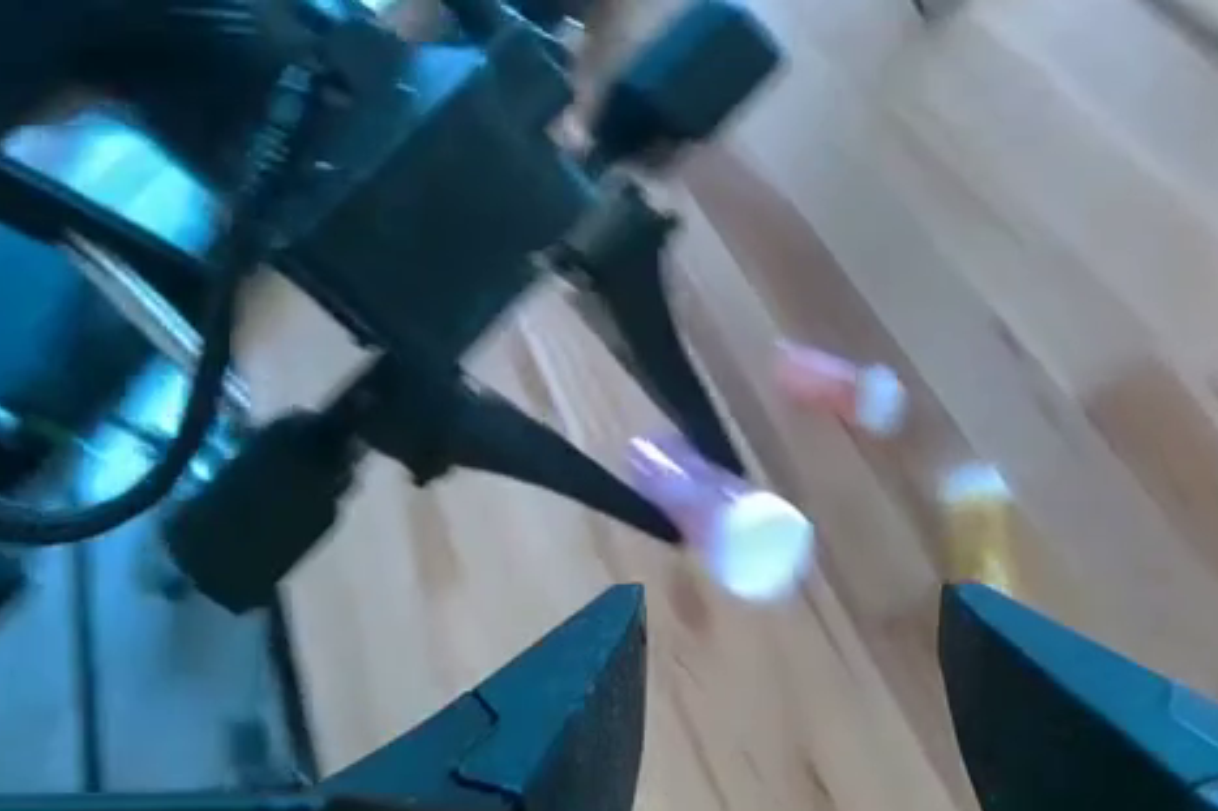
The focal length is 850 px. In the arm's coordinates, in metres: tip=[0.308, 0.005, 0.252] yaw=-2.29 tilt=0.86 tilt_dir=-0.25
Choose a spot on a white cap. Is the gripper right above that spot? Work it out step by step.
White cap: at (880, 392)
Spot straight below the gripper: (1069, 743)
Offset right in the picture ≈ -0.062 m
Offset up in the picture ≈ 0.161 m
Picture right, in the arm's axes = (cos(yaw), sin(yaw)) = (cos(-2.29), sin(-2.29)) = (-0.659, -0.752)
Picture up, in the arm's axes = (-sin(yaw), cos(yaw)) = (0.752, -0.659)
Move = offset right * picture right + offset up * picture up = -0.062 * (-0.659, -0.752) + 0.161 * (0.752, -0.659) = (0.162, -0.059) m
Goal = tip + move = (0.308, 0.005) + (0.162, -0.059) = (0.470, -0.054) m
Distance to move = sqrt(0.162^2 + (-0.059)^2) = 0.172 m
Lined up (within 0.02 m)? 0.172 >= 0.02, so no
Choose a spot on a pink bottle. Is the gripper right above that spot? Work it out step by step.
Pink bottle: at (713, 512)
Spot straight below the gripper: (1069, 743)
Offset right in the picture ≈ -0.069 m
Offset up in the picture ≈ 0.056 m
Picture right, in the arm's axes = (cos(yaw), sin(yaw)) = (cos(-2.29), sin(-2.29)) = (-0.659, -0.752)
Picture up, in the arm's axes = (-sin(yaw), cos(yaw)) = (0.752, -0.659)
Move = offset right * picture right + offset up * picture up = -0.069 * (-0.659, -0.752) + 0.056 * (0.752, -0.659) = (0.088, 0.015) m
Goal = tip + move = (0.308, 0.005) + (0.088, 0.015) = (0.396, 0.020) m
Distance to move = sqrt(0.088^2 + 0.015^2) = 0.089 m
Lined up (within 0.02 m)? 0.089 >= 0.02, so no
